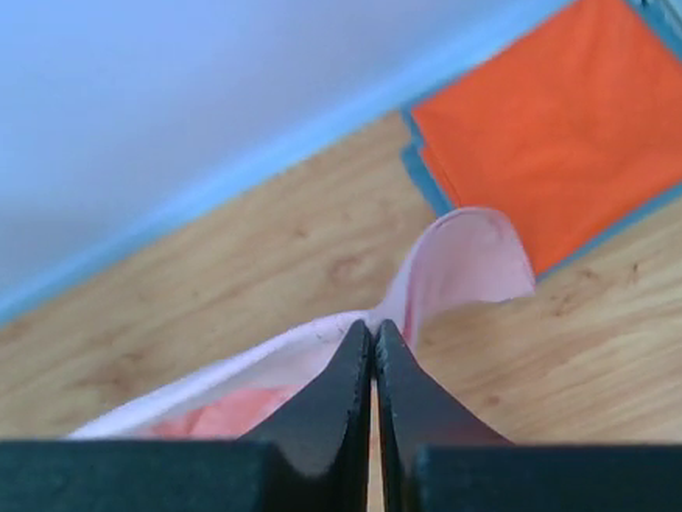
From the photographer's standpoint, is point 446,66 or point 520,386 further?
point 446,66

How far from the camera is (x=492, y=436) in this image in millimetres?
80

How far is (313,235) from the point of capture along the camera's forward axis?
26.48 inches

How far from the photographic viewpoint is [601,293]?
518 millimetres

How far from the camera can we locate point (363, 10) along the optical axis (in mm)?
584

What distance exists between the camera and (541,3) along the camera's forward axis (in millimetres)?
627

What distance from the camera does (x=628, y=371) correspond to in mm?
491

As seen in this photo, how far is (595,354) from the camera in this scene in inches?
19.93

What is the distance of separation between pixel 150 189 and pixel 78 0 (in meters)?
0.268

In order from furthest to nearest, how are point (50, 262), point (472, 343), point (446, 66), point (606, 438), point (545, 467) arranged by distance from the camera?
1. point (50, 262)
2. point (446, 66)
3. point (472, 343)
4. point (606, 438)
5. point (545, 467)

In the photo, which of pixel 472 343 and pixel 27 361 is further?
pixel 27 361

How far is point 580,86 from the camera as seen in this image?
0.543m

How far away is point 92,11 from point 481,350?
1.469 feet

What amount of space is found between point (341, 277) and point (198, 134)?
0.225 meters

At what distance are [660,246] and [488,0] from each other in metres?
0.304

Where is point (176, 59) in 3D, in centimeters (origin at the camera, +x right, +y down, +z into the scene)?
(-15.4, -18.6, 57.9)

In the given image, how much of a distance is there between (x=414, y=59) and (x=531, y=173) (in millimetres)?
205

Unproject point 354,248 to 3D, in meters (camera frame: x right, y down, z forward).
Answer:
(0.015, -0.008, 0.645)

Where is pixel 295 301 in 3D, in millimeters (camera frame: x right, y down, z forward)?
(-49, 49, 658)

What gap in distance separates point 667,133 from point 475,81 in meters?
0.188

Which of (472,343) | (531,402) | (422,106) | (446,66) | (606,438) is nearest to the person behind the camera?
(606,438)

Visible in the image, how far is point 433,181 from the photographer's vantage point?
61.5 centimetres

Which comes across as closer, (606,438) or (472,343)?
(606,438)
